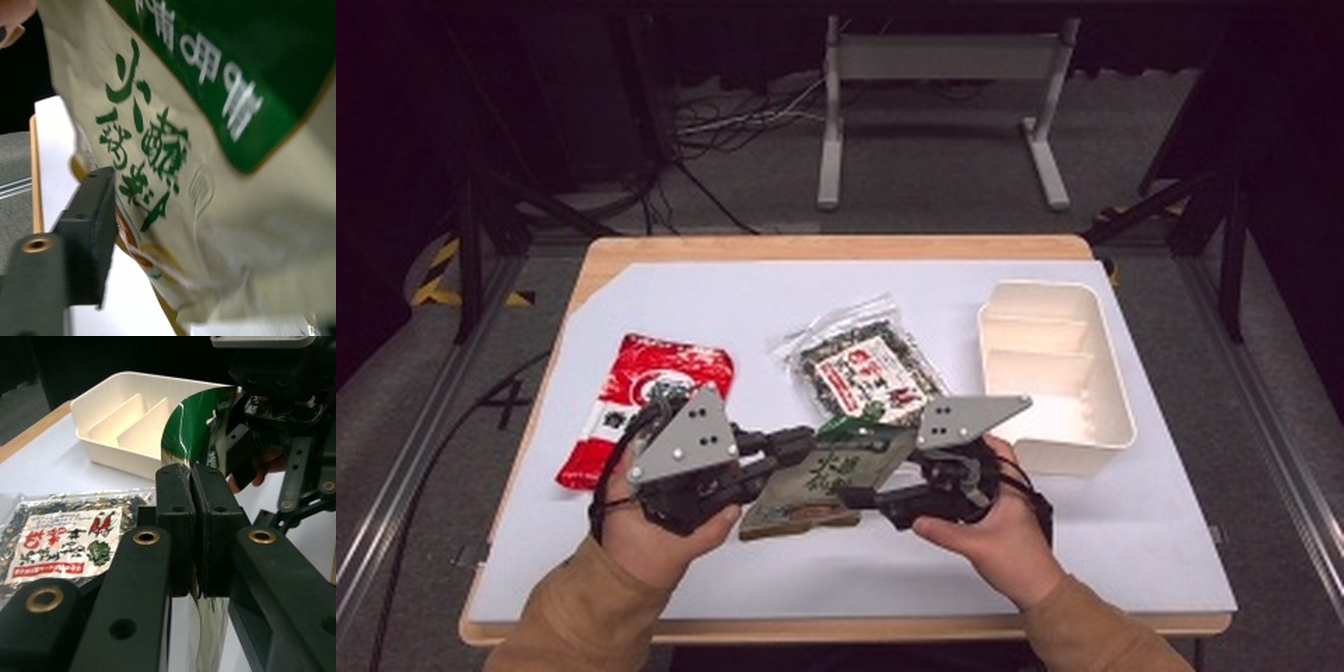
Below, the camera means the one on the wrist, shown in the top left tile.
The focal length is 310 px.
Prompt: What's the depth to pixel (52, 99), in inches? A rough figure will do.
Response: 17 in

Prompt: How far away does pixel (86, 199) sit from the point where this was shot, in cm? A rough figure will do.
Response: 9 cm

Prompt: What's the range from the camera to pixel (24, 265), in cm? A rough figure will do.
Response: 6 cm

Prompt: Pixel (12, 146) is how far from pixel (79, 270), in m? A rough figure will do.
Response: 1.61 m

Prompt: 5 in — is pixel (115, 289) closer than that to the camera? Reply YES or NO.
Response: NO

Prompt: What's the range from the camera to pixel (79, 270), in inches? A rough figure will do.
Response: 3 in

